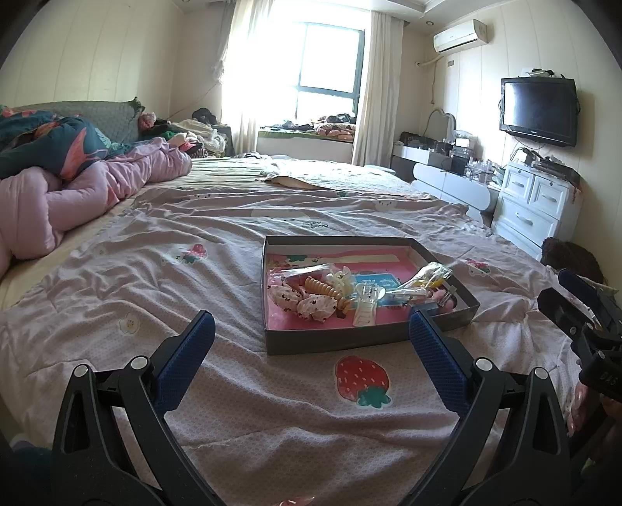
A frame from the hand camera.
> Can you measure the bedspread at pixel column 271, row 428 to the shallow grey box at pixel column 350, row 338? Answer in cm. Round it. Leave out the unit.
13
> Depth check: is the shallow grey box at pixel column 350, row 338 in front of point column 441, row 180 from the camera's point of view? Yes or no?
yes
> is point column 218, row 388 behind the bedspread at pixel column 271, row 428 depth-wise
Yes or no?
yes
